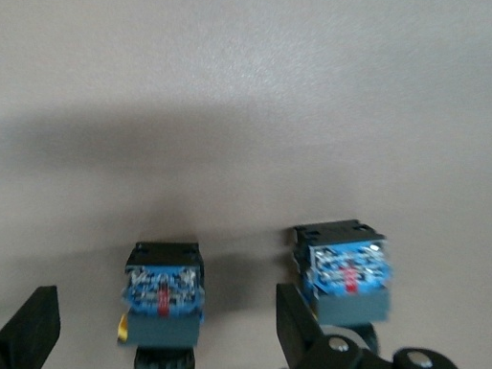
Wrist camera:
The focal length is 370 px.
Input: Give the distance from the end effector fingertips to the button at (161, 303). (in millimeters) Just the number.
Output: 6
